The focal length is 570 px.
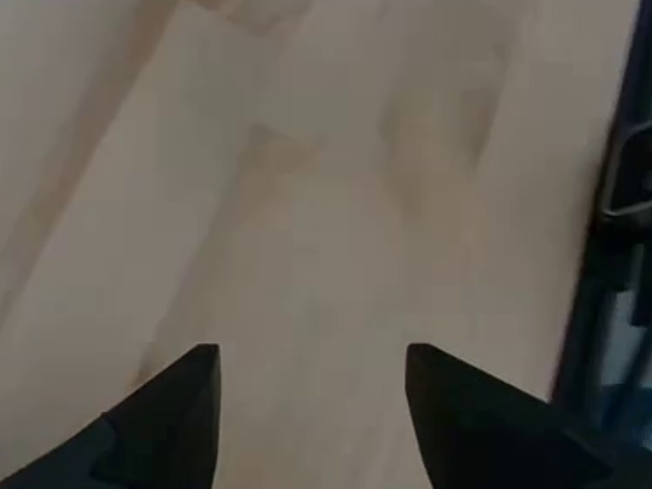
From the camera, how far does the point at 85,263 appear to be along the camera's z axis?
18.6cm

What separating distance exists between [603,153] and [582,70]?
0.042 meters

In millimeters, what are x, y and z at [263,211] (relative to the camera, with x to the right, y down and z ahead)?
(-24, -12, 212)

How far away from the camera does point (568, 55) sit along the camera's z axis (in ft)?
0.934

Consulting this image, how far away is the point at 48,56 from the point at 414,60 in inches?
5.86

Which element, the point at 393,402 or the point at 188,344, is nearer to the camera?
the point at 188,344

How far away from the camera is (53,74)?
0.198 m

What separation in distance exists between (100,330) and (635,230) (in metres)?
0.212

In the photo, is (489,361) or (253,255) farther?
(489,361)

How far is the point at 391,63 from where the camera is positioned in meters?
0.249

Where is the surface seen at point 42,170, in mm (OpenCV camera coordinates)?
(-98, -26, 188)

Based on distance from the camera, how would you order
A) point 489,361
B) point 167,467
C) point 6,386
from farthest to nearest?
point 489,361, point 6,386, point 167,467

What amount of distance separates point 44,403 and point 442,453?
13.7 centimetres

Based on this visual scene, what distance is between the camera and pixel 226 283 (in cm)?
20.1

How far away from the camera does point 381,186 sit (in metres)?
0.232

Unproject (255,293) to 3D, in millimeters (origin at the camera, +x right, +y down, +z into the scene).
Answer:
(-26, 18, 203)

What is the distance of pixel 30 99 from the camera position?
0.633 ft

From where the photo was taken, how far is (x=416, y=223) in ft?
0.767

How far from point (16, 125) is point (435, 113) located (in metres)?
0.166

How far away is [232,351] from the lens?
0.642 ft

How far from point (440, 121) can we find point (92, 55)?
0.143m

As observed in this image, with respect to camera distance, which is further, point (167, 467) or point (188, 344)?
point (188, 344)

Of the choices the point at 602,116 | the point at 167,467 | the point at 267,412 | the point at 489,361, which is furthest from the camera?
the point at 602,116
